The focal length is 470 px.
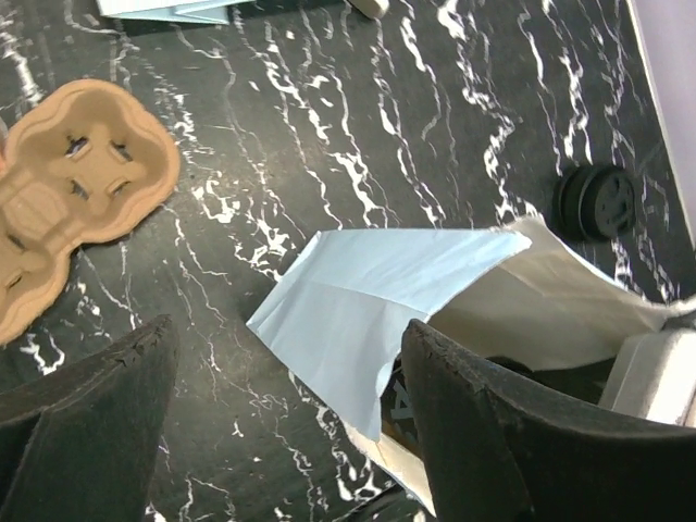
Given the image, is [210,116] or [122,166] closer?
[122,166]

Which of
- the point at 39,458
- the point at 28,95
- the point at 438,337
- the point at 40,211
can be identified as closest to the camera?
the point at 39,458

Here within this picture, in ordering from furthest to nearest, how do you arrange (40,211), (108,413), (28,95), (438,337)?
(28,95) → (40,211) → (438,337) → (108,413)

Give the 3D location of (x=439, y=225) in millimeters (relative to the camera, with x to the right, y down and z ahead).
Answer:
(92, -36, 494)

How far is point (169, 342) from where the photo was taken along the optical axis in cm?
13.3

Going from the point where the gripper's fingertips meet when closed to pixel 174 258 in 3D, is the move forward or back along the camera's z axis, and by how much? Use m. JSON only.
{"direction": "forward", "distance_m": 0.244}

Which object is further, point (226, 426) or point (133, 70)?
point (226, 426)

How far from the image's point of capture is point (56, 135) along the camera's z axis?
12.72 inches

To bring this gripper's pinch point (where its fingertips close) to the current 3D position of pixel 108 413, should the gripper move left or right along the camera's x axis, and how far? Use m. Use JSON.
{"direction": "left", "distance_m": 0.029}

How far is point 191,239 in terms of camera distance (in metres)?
0.397

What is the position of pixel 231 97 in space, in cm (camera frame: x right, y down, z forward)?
(-10.3, -14.4, 40.6)

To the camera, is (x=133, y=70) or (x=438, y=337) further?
(x=133, y=70)

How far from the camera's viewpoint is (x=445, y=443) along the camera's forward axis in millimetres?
108

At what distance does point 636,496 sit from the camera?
0.182 ft

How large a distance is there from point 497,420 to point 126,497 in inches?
3.17

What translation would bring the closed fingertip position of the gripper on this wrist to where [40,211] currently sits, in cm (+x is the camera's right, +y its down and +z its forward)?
(-19.7, -5.4, 16.0)

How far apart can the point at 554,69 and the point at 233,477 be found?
54.1 cm

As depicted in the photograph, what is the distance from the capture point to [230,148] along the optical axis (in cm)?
40.8

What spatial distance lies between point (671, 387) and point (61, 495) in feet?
0.529

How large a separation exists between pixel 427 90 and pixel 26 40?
36.0 centimetres

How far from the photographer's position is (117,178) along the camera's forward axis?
14.38 inches

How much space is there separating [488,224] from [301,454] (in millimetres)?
303

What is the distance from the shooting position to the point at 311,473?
1.473 feet

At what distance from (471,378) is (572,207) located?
1.612ft

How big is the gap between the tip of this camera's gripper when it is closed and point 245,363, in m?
0.291

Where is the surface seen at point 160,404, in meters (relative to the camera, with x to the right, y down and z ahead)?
(-0.052, 0.040, 0.124)

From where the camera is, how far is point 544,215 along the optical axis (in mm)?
545
